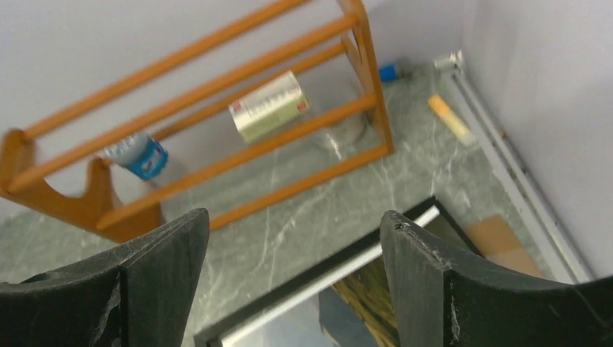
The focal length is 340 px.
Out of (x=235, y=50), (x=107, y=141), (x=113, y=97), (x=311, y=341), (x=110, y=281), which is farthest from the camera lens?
(x=235, y=50)

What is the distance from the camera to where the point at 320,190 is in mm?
622

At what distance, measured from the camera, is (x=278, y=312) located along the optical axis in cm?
53.5

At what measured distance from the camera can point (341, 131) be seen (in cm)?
62.6

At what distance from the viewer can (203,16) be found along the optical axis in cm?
54.1

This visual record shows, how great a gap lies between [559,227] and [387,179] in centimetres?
26.2

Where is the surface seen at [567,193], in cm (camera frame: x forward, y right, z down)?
(46.3, 35.7, 2.7)

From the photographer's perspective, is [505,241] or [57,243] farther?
[57,243]

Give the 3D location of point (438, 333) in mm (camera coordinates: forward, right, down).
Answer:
(83, 32, 39)

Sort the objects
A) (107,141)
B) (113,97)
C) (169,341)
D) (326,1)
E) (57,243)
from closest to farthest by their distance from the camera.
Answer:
(169,341) → (107,141) → (113,97) → (326,1) → (57,243)

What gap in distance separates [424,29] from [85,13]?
565mm

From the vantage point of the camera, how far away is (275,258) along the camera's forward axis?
1.919 ft

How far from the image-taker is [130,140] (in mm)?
514

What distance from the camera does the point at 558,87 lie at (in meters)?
0.409

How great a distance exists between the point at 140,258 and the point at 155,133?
1.714 ft

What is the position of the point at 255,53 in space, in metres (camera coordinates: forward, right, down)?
(0.599, -0.090, -0.210)

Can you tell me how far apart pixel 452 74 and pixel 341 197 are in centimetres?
33.4

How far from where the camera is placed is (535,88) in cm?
45.6

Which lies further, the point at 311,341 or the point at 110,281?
the point at 311,341

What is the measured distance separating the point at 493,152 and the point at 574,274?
0.208m

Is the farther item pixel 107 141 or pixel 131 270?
pixel 107 141

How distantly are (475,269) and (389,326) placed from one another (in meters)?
0.447

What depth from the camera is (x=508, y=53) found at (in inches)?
19.52
